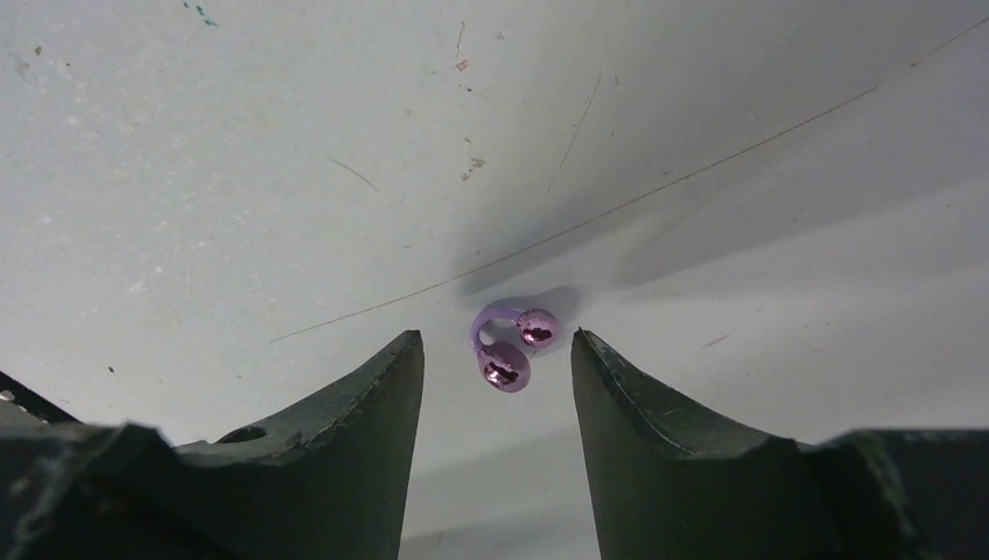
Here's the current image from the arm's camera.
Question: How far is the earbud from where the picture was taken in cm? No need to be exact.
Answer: about 16cm

